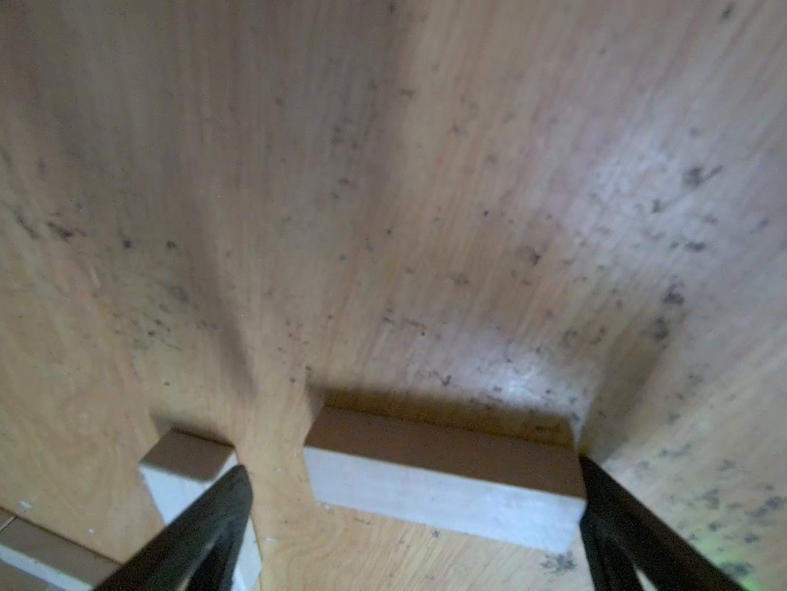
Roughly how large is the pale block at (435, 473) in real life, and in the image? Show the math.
True span ≈ 7.1 cm
Opposite edges: (304, 446), (584, 505)
Span in pixels = √((584 − 304)² + (505 − 446)²) = 286 px
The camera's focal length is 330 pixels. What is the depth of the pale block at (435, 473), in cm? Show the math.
Depth = focal length × true span / span in pixels = 330 × 7.1 / 286 = 8.2 cm
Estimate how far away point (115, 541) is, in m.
0.20
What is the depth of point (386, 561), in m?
0.14
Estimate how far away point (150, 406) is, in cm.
12.1
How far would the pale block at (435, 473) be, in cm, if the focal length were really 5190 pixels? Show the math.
Depth = focal length × true span / span in pixels = 5190 × 7.1 / 286 = 128.8 cm
